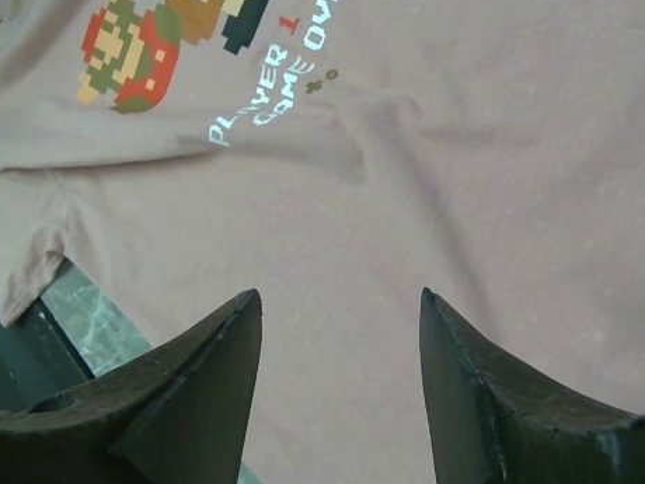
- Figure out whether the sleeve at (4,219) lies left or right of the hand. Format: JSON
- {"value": "left"}
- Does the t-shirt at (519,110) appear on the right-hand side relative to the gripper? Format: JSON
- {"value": true}
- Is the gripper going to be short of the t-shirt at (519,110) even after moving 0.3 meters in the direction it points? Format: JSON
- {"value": false}
